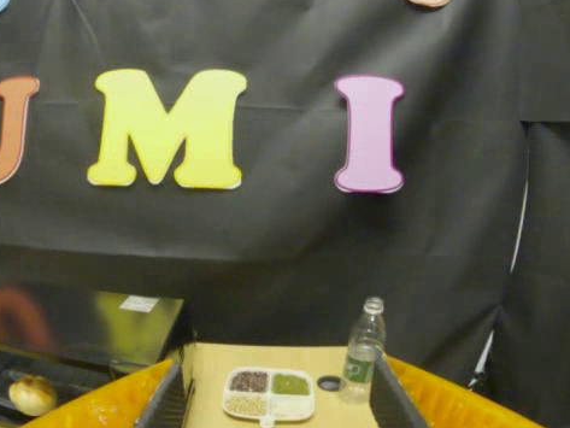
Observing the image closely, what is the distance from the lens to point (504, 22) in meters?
0.846

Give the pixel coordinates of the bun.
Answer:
(33, 396)

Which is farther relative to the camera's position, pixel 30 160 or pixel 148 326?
pixel 30 160

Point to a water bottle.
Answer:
[360,352]

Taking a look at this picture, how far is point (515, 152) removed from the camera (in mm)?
875

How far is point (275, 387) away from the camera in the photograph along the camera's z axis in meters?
0.624

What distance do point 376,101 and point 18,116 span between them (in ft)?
2.829

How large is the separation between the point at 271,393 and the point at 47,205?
67.4cm

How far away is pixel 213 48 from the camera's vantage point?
0.816 metres

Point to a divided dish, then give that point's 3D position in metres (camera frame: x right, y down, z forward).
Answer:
(268, 392), at (-0.028, 0.354, 0.608)

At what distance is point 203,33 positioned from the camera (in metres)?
0.807

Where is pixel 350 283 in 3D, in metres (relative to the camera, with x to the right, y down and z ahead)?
(0.152, 0.184, 0.875)

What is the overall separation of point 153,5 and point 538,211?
1.112 m

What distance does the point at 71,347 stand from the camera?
417mm

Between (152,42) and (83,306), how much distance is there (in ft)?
2.200

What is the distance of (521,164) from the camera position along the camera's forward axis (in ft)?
2.871

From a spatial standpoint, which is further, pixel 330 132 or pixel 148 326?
pixel 330 132

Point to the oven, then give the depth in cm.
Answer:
(66, 334), 45.3 cm

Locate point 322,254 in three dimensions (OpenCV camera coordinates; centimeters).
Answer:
(8.5, 10.5, 86.1)

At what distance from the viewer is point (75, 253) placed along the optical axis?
0.788 m
